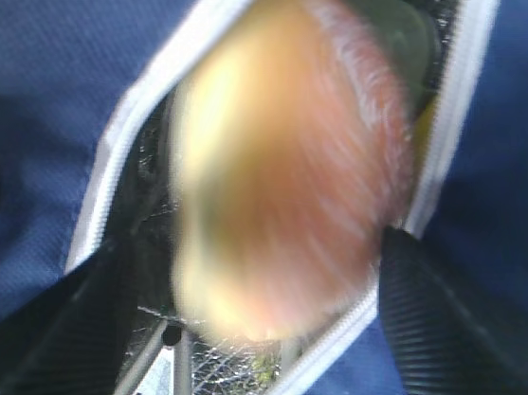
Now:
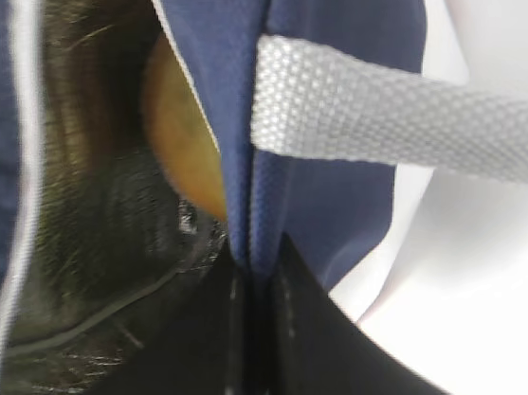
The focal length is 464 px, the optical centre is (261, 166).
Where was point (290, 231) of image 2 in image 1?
moved
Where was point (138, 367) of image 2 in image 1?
on the gripper
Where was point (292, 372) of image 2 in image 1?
on the gripper
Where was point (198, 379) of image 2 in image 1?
on the gripper
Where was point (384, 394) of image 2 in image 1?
on the gripper
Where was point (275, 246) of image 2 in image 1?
on the gripper
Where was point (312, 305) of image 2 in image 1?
on the gripper
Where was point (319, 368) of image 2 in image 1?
on the gripper
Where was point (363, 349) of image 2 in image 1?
on the gripper
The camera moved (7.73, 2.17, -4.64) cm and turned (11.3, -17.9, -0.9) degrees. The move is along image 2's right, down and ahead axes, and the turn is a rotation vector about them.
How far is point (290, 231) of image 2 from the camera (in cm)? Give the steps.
Match in image 1: it moved, so can't triangulate
Depth by eye ~ 11.6 cm
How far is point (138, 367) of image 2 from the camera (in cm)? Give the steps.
Match in image 1: it moves with the camera, so can't triangulate
Depth by eye ~ 6.6 cm
